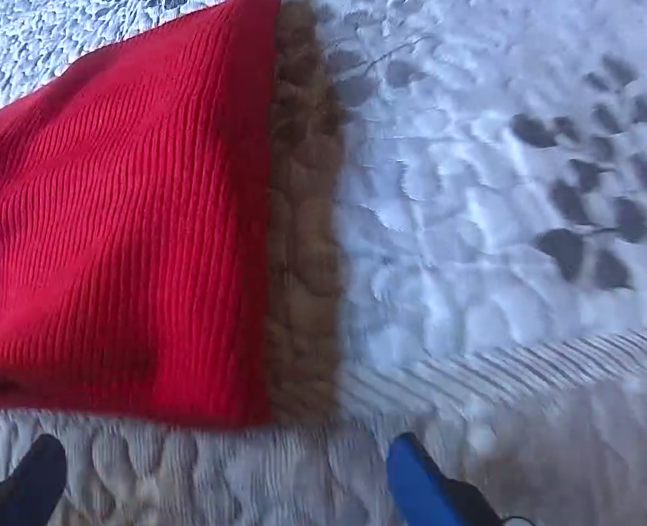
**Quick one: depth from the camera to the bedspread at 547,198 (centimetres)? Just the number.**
17.2

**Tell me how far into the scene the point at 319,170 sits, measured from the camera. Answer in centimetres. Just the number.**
19.9

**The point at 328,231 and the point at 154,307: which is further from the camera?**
point at 328,231

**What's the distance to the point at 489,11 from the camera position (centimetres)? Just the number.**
23.7

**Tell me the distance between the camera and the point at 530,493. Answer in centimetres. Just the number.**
12.7

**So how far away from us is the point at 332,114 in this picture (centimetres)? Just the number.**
21.6

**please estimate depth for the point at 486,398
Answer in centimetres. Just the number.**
14.5

